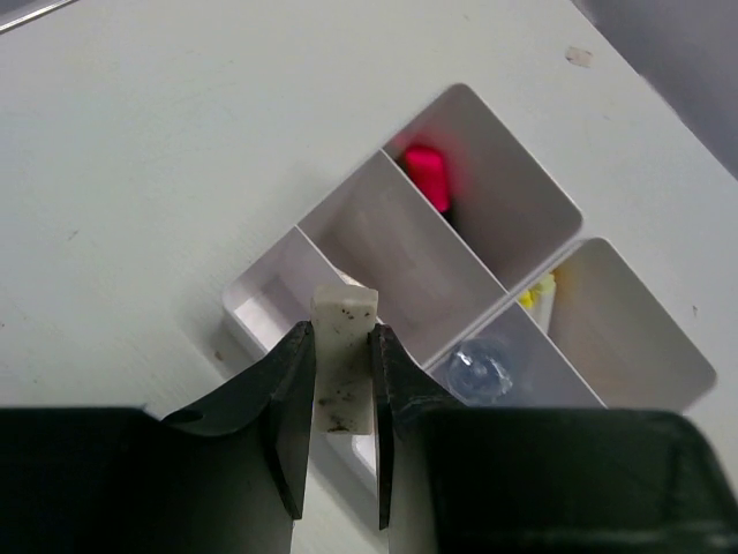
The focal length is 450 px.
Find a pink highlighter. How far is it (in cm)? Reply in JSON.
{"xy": [430, 176], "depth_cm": 25.4}
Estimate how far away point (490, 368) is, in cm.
20.8
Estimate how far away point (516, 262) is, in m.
0.253
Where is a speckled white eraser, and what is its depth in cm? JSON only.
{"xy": [344, 309], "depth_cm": 13.5}
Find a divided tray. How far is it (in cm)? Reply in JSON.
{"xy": [519, 196], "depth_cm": 23.3}
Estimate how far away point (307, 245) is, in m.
0.220
